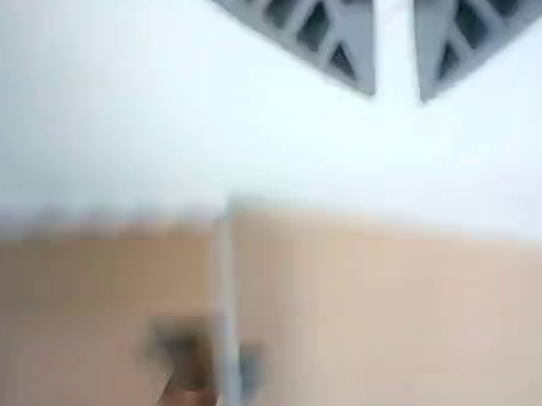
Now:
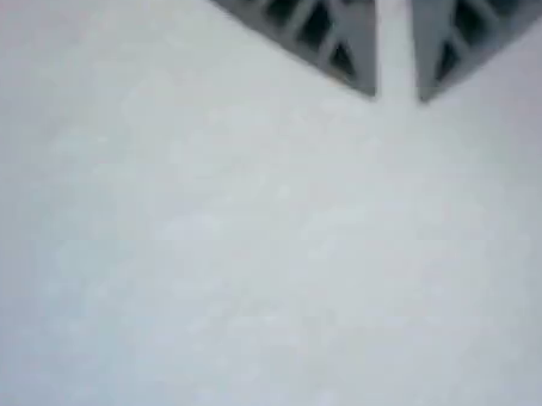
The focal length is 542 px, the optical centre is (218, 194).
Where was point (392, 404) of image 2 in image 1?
out of view
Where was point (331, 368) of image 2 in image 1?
out of view
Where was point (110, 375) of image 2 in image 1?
out of view
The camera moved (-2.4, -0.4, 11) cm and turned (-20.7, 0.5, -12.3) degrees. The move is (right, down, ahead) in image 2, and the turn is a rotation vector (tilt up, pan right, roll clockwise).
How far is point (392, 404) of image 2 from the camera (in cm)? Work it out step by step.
Same point in image 1: out of view, so can't triangulate
Depth: about 16.0 cm
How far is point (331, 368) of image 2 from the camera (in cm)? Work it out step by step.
Same point in image 1: out of view, so can't triangulate
Depth: about 16.2 cm
